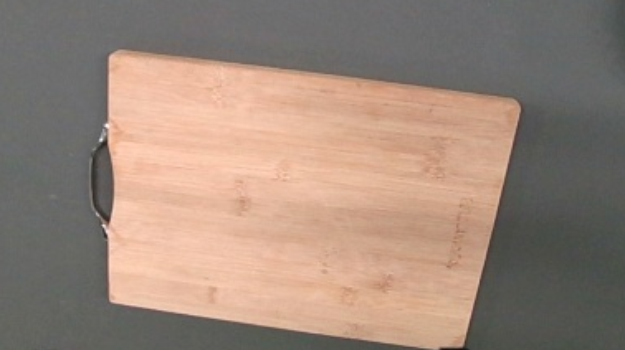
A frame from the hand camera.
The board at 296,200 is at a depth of 55 centimetres.
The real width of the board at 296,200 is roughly 33 centimetres.
